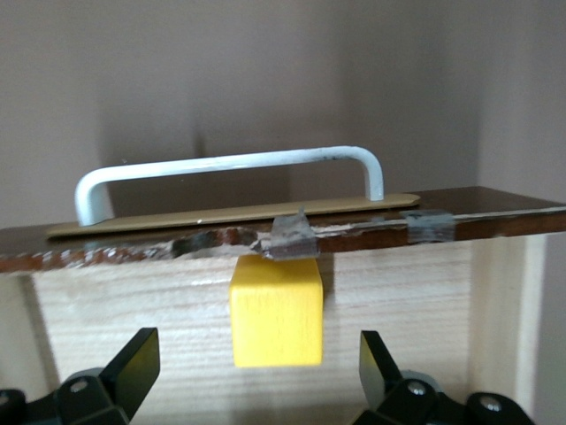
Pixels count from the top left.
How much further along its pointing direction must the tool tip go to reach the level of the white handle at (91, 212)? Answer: The approach depth from the fingertips to the white handle at (91, 212) is about 3.4 cm.
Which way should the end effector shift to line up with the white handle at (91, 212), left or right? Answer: To center on the white handle at (91, 212), the arm must translate left.
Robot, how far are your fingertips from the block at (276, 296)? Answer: Right now, the block at (276, 296) is 2.4 cm from the gripper tips.
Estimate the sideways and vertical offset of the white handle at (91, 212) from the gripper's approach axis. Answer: The alignment correction needed for the white handle at (91, 212) in the end effector's frame is 9.7 cm to the left and 5.7 cm up.
